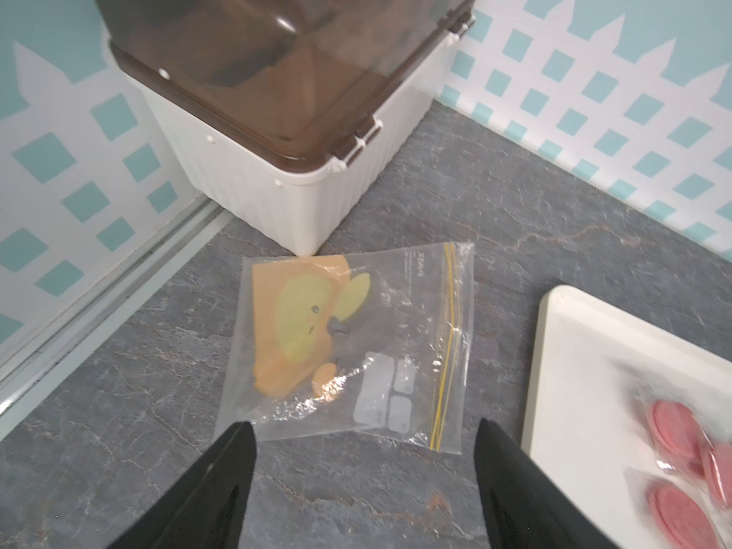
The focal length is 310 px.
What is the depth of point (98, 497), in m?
0.22
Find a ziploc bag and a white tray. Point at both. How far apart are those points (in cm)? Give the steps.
Ziploc bag: at (349, 355), depth ≈ 28.6 cm
White tray: at (583, 439), depth ≈ 28.0 cm
Offset in the image plane ≈ 22.5 cm
Depth offset = 28.6 - 28.0 = 0.6 cm
Straight-line distance = √(offset in the image plane² + depth offset²) = √(22.5² + 0.6²) = 22.5 cm
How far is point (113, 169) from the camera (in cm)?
28.2
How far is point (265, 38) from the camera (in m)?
0.14
